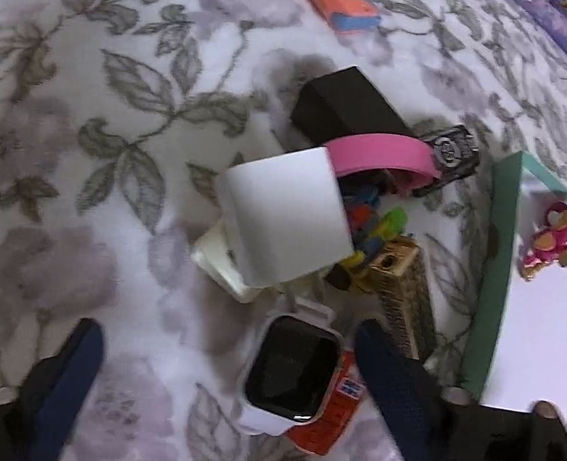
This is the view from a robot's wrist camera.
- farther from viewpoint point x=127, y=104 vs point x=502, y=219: Point x=502, y=219
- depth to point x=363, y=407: 175 millimetres
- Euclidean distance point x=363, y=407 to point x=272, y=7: 248 millimetres
